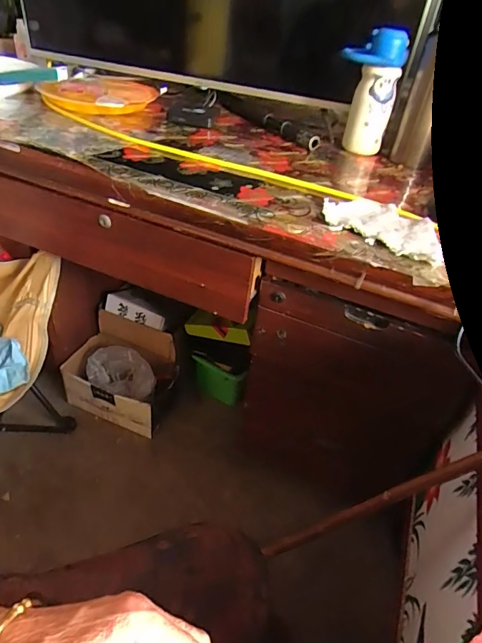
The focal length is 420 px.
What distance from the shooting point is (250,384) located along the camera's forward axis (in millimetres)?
878

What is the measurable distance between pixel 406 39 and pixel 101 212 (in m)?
0.655

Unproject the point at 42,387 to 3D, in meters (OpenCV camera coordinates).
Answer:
(-0.535, 0.176, 1.121)

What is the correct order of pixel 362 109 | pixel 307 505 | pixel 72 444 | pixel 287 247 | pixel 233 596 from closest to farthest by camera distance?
pixel 233 596, pixel 287 247, pixel 362 109, pixel 307 505, pixel 72 444

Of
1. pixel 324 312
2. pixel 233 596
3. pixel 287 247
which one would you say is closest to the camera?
pixel 233 596

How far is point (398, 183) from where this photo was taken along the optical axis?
813 mm

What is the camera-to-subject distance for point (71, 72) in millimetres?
1014

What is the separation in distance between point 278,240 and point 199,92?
27.05 inches

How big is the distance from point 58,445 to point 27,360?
0.350 metres

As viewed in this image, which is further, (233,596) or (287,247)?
(287,247)

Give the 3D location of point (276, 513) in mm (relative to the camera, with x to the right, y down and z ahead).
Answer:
(86, 468, 1015)

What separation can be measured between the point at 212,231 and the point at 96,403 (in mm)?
704

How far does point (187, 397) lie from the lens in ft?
4.111

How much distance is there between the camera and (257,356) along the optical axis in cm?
80.9

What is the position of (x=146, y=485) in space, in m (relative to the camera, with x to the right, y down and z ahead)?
(-0.245, 0.422, 1.075)

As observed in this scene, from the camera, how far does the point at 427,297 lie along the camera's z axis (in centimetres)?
54.6

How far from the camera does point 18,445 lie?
1.066 metres

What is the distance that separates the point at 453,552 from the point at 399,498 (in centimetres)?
10.0

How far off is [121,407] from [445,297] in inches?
33.85

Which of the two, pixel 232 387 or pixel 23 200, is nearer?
pixel 23 200

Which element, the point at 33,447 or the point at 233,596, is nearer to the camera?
the point at 233,596

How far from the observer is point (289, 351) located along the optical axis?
0.764 metres

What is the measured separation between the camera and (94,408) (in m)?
1.144
